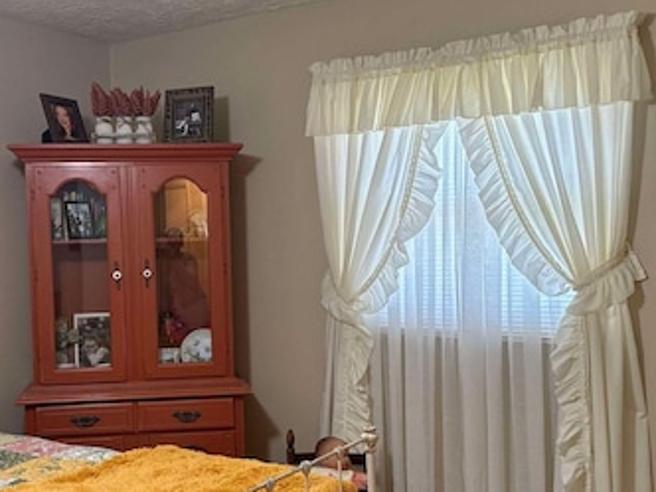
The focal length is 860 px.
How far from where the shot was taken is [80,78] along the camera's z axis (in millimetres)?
3991

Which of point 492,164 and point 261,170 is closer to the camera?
point 492,164

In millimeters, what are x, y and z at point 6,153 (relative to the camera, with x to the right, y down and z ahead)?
(-1386, -402, 3619)

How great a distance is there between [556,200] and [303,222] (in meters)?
1.10

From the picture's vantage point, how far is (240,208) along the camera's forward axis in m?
3.89

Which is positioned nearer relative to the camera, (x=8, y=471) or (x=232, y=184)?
(x=8, y=471)

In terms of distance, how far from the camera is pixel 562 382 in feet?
10.1

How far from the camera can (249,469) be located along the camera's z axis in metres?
2.10

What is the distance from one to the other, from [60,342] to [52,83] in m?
1.21

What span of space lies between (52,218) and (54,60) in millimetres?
852

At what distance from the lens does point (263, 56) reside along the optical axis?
3791 millimetres

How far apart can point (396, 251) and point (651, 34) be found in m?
1.16

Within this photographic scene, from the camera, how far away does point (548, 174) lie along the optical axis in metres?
3.13

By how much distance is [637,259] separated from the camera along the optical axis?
304cm

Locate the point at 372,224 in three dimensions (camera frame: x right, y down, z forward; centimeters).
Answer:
(17, -8, 346)

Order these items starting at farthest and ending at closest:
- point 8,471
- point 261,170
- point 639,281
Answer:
1. point 261,170
2. point 639,281
3. point 8,471

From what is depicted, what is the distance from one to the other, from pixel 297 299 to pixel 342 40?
1.11m

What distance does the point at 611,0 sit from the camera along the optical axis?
3.09 metres

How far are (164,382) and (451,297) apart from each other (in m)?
1.20

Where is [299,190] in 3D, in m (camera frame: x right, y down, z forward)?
(-0.13, -0.24, 3.74)

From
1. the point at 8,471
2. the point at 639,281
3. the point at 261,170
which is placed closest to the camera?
the point at 8,471

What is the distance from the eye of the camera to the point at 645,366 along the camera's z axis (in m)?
3.04
